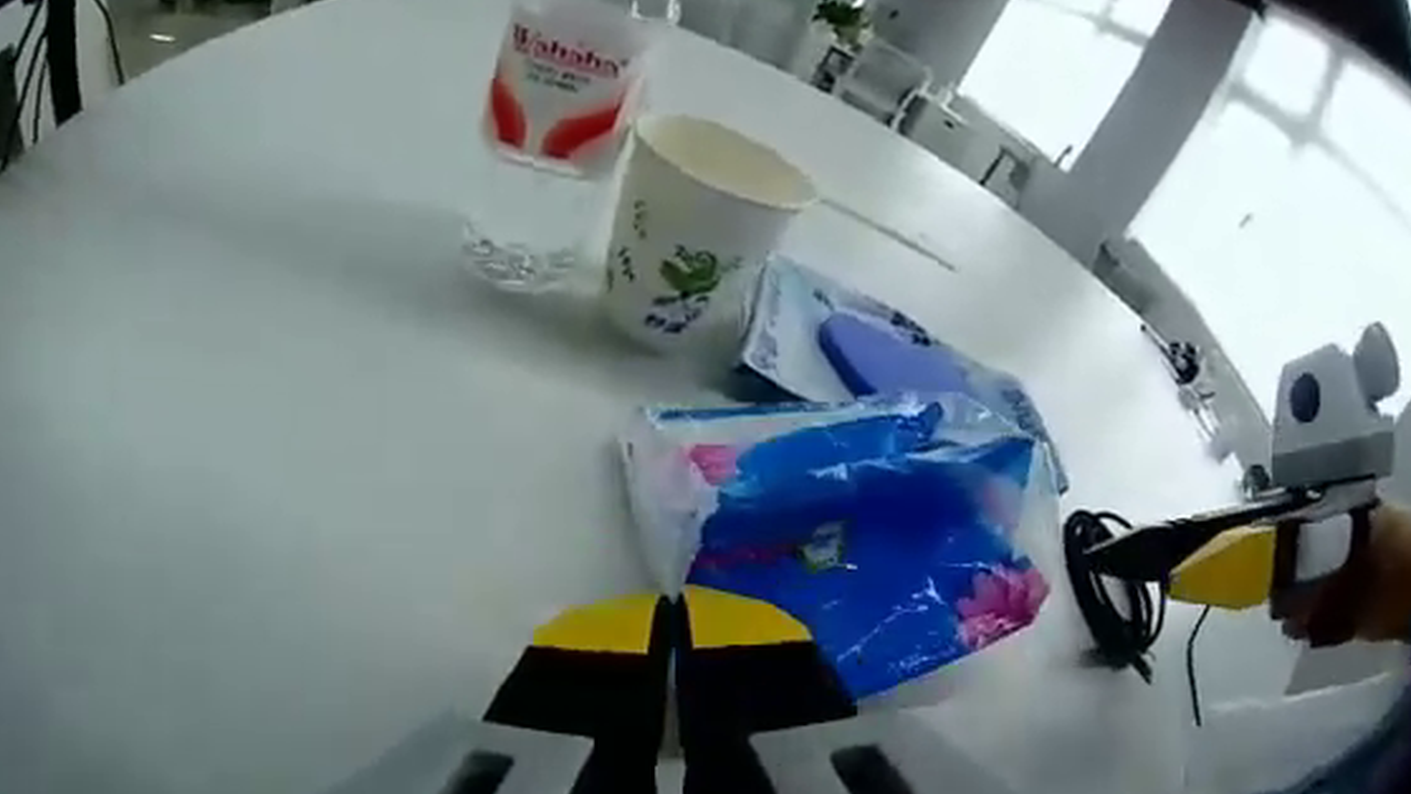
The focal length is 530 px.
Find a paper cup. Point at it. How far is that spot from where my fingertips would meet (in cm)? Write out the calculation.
Where the fingertips would meet: at (662, 559), depth ≈ 12.4 cm
Paper cup: at (709, 203), depth ≈ 16.7 cm
Forward = object depth - fingertip depth = 16.7 - 12.4 = 4.3 cm
Right of the fingertips ≈ 1.4 cm
Down from the fingertips ≈ -9.9 cm
Distance = sqrt(forward^2 + right^2 + down^2) = sqrt(4.3^2 + 1.4^2 + (-9.9)^2) = 10.9 cm
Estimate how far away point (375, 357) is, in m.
0.166
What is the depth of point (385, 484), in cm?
13.9
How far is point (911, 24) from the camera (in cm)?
431.2
